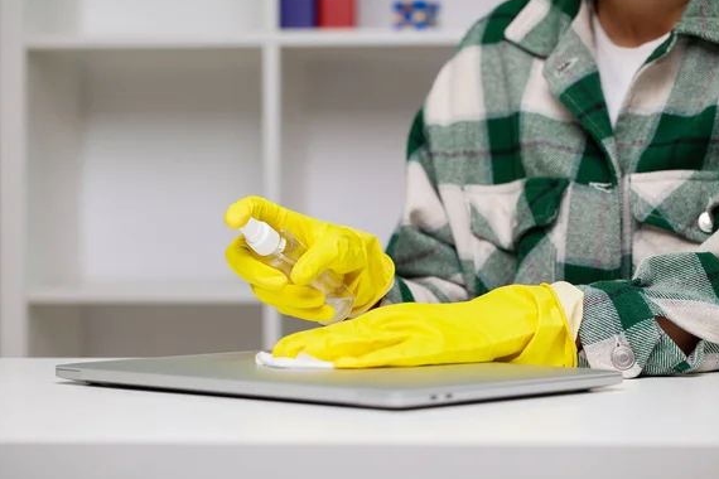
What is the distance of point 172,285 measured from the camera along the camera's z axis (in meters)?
2.40

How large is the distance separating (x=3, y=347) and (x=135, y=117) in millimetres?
691

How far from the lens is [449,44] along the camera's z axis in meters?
2.21

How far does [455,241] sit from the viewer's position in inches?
59.6

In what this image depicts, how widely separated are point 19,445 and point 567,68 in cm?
109

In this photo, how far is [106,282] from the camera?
250cm

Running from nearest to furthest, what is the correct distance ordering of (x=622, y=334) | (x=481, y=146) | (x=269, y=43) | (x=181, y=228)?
(x=622, y=334), (x=481, y=146), (x=269, y=43), (x=181, y=228)

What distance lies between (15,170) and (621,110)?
4.57 feet

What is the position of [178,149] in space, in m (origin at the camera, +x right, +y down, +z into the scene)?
(-0.46, -0.23, 2.61)

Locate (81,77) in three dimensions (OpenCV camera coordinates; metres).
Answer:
(-0.71, -0.41, 2.63)

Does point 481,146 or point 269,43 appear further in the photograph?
point 269,43

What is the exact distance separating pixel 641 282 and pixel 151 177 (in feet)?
5.80

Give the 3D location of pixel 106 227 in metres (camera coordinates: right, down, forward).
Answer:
(-0.64, -0.03, 2.63)

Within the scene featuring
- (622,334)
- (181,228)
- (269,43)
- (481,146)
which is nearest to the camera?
(622,334)

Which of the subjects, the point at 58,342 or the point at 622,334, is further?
the point at 58,342

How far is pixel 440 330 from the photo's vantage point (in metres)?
0.81

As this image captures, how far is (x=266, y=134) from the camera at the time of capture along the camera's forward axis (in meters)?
2.23

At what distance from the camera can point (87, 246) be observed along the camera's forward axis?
2.63m

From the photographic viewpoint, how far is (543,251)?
4.66 feet

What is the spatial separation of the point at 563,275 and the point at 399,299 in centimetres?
28

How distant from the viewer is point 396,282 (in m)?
1.27

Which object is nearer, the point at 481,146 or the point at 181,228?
the point at 481,146

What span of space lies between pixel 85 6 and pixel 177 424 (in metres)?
2.23
